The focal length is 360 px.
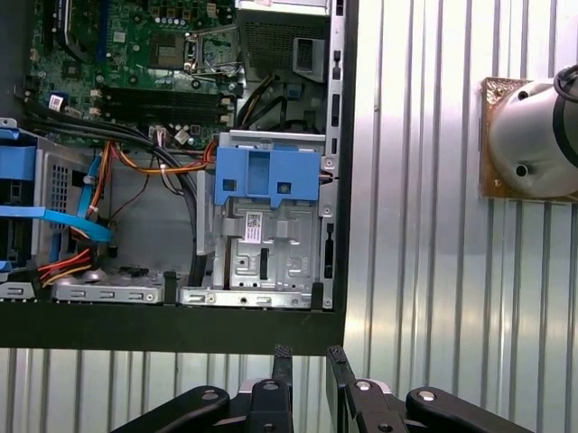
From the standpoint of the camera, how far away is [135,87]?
1.392 feet

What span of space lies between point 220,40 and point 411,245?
1.152 feet

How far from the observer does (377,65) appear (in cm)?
46.7

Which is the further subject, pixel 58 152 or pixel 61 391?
pixel 61 391

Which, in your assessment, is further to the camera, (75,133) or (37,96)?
(37,96)

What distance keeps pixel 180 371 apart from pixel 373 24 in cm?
51.2

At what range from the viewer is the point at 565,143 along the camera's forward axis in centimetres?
36.8

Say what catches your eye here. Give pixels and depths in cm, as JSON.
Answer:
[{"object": "bare blue bracket", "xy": [267, 176], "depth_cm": 28.5}]

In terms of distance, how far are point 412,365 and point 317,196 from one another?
307 mm

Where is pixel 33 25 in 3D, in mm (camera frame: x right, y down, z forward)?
(-302, -231, 418)

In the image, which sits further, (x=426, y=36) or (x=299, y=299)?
(x=426, y=36)

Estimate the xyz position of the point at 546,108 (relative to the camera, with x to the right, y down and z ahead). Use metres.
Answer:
(0.285, -0.124, 0.390)

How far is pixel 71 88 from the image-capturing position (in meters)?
0.42

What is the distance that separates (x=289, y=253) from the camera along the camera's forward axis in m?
0.29

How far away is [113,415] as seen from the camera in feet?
1.44

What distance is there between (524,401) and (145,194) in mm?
563

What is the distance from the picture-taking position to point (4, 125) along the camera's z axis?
0.28 meters

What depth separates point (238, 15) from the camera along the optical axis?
30.4 cm
